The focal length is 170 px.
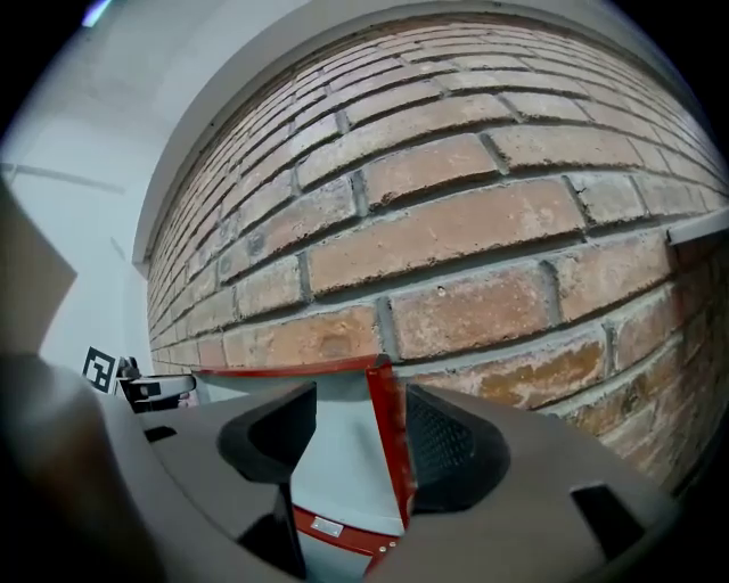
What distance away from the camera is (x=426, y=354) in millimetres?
111

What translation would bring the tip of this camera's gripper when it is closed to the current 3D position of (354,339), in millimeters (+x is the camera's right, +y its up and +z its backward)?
(1, 19, -24)

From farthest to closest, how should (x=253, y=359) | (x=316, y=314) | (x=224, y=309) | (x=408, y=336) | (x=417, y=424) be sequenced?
(x=224, y=309), (x=253, y=359), (x=316, y=314), (x=408, y=336), (x=417, y=424)

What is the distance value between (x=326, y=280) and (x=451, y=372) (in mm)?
118

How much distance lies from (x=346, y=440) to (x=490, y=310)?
0.521ft

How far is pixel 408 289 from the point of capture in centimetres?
11.8

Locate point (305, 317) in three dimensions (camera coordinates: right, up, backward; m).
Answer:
(-0.051, -0.019, -0.149)

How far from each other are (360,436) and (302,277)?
0.151 metres

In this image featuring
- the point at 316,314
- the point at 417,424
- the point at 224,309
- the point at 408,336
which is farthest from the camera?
the point at 224,309

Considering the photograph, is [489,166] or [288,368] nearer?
[489,166]

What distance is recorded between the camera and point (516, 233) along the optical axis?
9.1 cm

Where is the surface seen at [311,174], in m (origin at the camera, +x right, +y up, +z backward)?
(-0.054, 0.128, -0.157)

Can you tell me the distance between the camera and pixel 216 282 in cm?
21.8

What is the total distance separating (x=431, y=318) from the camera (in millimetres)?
111

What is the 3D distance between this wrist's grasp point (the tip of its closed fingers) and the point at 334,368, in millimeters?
28

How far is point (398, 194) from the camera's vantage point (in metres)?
0.123

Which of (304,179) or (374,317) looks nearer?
(374,317)

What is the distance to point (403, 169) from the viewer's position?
12.2cm

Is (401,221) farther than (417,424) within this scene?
Yes

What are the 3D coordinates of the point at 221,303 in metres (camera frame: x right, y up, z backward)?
(-0.205, -0.011, -0.209)

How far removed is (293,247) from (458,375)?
0.176 meters

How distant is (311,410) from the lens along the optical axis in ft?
0.282

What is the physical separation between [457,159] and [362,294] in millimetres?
132

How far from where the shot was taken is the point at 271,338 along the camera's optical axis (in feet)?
0.542

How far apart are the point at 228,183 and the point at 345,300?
329 millimetres

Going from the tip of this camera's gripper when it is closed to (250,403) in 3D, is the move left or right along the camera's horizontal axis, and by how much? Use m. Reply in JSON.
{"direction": "left", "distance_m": 0.042}

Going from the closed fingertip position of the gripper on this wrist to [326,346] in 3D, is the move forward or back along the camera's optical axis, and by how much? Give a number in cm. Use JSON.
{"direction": "forward", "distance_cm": 3.4}
